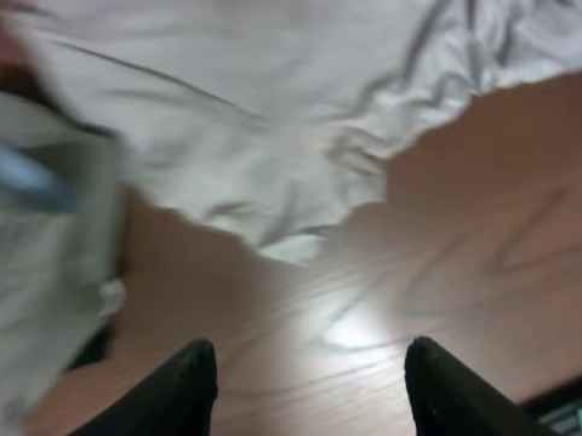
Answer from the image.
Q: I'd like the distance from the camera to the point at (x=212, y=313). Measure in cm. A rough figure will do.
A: Estimated at 38 centimetres.
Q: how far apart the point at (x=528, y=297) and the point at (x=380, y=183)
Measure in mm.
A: Best guess: 196 millimetres.
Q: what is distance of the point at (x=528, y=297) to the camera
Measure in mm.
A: The camera is 388 millimetres from the point at (x=528, y=297).
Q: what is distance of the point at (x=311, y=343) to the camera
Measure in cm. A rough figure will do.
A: 39 centimetres or so.
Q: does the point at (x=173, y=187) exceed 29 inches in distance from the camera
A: Nope
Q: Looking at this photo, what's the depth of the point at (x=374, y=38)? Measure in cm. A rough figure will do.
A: It's 34 centimetres away.
